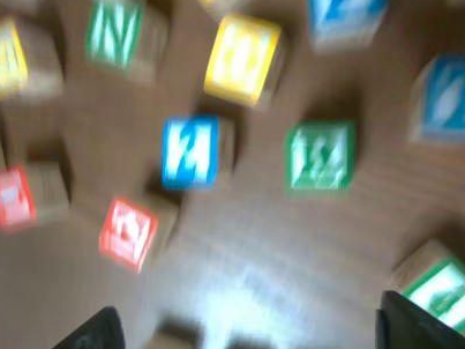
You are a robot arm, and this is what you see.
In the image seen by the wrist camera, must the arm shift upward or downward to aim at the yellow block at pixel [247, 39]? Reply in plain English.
Should be up.
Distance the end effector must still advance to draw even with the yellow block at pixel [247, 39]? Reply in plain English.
About 119mm along the axis.
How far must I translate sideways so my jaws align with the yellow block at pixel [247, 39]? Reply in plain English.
3mm right, roughly.
